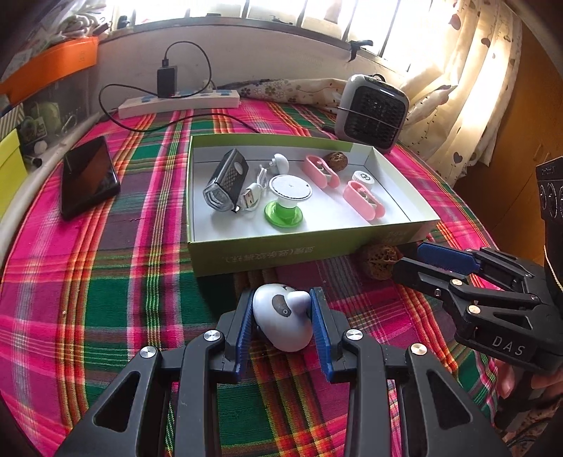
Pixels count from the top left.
Relative to the point at (135, 306), how far back does the point at (314, 115) sit? No need to be exact.
Looks like 32 centimetres.
If I'm looking through this camera, how far away is the smooth white gadget seen at (283, 322)? No need to be exact.
The smooth white gadget seen at (283, 322) sits about 10 centimetres away.
I need the actual distance from the smooth white gadget seen at (283, 322) to the point at (103, 201), not the on-screen one. No need to be exact.
roughly 20 centimetres
Estimate how far the point at (285, 201) lies from the point at (133, 307) in the physical scene. No need to be exact.
My estimate is 13 centimetres.
